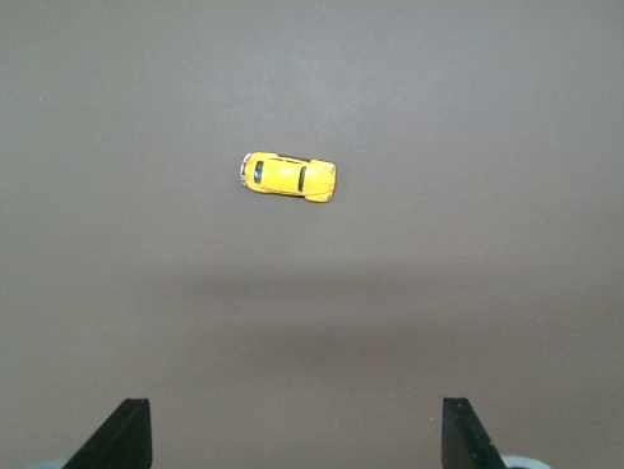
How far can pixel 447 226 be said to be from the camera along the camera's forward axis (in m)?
0.59

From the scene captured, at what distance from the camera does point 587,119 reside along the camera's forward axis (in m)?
0.57

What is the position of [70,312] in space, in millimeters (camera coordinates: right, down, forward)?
(-297, 96, 621)

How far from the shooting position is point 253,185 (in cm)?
57.7

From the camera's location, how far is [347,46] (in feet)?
1.87

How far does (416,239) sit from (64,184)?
1.408 feet

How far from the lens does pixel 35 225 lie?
608 millimetres

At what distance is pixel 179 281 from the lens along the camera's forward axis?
0.61 m

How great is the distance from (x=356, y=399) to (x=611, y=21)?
548mm

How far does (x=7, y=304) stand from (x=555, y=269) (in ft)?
2.22

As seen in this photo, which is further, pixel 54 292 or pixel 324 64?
pixel 54 292

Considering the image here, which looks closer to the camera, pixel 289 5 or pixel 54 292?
pixel 289 5

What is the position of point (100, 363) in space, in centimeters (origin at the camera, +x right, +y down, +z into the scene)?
(-26.4, 16.0, 62.8)

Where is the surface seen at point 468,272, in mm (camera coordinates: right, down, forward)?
(192, 47, 600)

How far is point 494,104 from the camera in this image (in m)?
0.57

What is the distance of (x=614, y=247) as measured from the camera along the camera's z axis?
1.940 feet

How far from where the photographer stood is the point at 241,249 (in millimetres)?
605

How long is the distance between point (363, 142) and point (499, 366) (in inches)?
12.83

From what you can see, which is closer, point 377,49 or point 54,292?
point 377,49

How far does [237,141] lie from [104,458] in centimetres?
49.5

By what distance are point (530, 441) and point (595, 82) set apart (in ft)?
1.48
